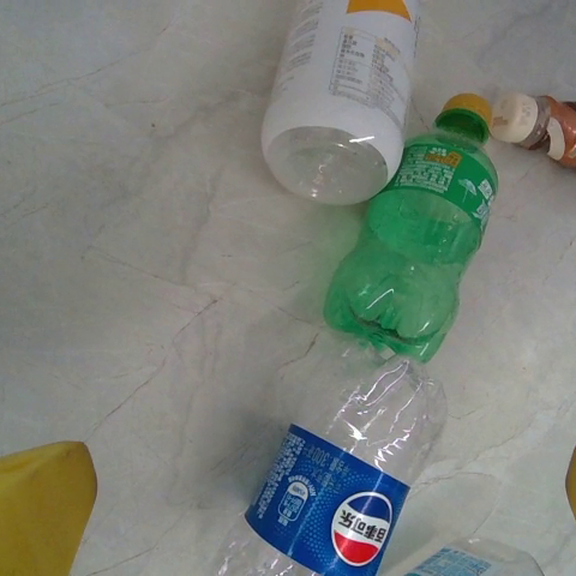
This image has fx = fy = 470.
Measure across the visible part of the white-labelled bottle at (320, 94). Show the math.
Actual size ≈ 6.3 cm
Opposite edges: (272, 87), (409, 107)
Apparent size = sqrt((409 - 272)^2 + (107 - 87)^2) = 138 px
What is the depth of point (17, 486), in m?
0.07
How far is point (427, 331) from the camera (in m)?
0.21
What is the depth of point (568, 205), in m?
0.37
